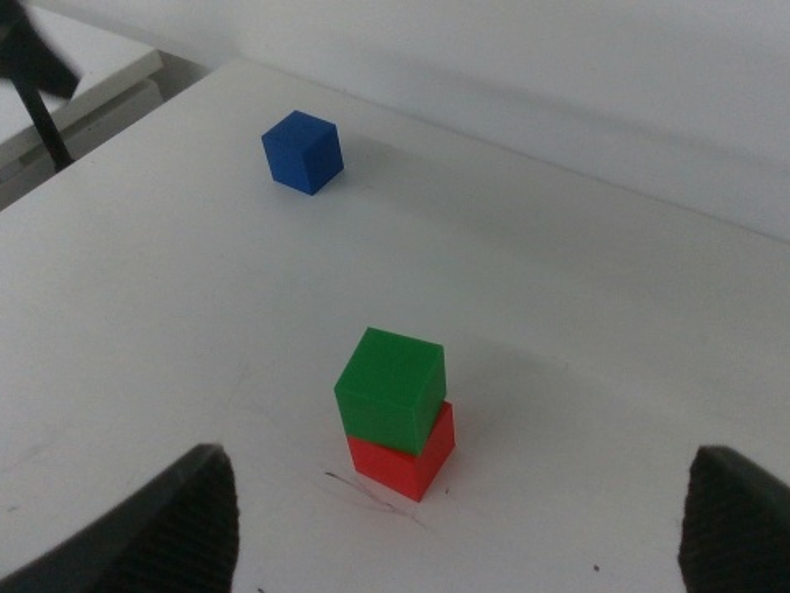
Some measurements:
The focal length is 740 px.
the green cube @ (392, 381) left/right of gripper: left
approach-axis distance from the gripper tips to the green cube @ (392, 381) (cm): 27.7
